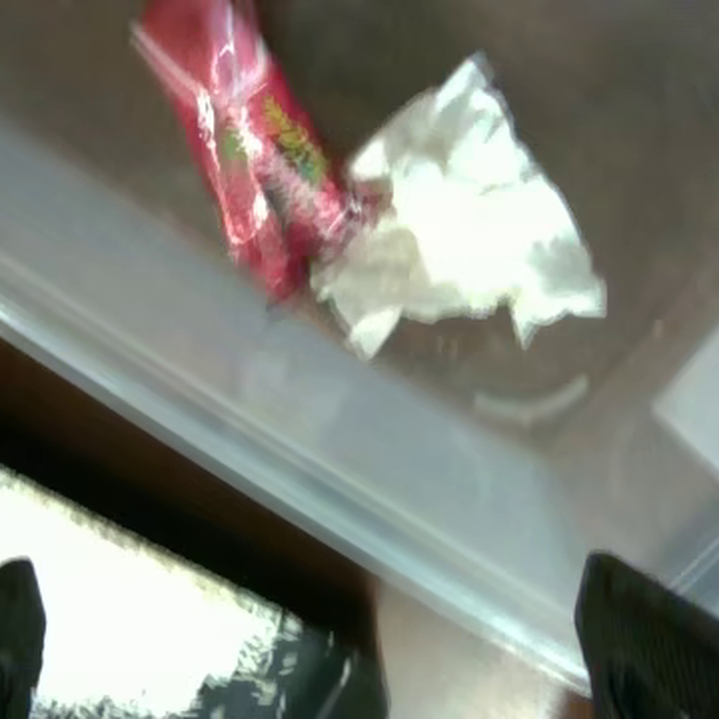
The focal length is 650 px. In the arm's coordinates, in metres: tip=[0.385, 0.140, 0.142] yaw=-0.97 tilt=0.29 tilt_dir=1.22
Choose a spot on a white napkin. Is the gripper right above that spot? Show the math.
White napkin: at (470, 248)
Where the gripper would land: (374, 392)
Error right in the image ~ 0.026 m
Error up in the image ~ 0.045 m
Image right, in the arm's axes = (cos(yaw), sin(yaw)) = (cos(-0.97), sin(-0.97)) = (0.565, -0.825)
Image up, in the arm's axes = (-sin(yaw), cos(yaw)) = (0.825, 0.565)
Move = error right * image right + error up * image up = 0.026 * (0.565, -0.825) + 0.045 * (0.825, 0.565) = (0.052, 0.004) m
New position = tip + move = (0.385, 0.140) + (0.052, 0.004) = (0.437, 0.144) m
Length of the move = sqrt(0.052**2 + 0.004**2) = 0.052 m
Lined up (within 0.02 m)? 0.052 >= 0.02, so no
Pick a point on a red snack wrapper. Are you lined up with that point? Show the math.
Red snack wrapper: at (288, 208)
Where the gripper would land: (374, 392)
Error right in the image ~ -0.026 m
Error up in the image ~ 0.056 m
Image right, in the arm's axes = (cos(yaw), sin(yaw)) = (cos(-0.97), sin(-0.97)) = (0.565, -0.825)
Image up, in the arm's axes = (-sin(yaw), cos(yaw)) = (0.825, 0.565)
Move = error right * image right + error up * image up = -0.026 * (0.565, -0.825) + 0.056 * (0.825, 0.565) = (0.032, 0.053) m
New position = tip + move = (0.385, 0.140) + (0.032, 0.053) = (0.417, 0.193) m
Length of the move = sqrt(0.032**2 + 0.053**2) = 0.062 m
Lined up (within 0.02 m)? 0.062 >= 0.02, so no
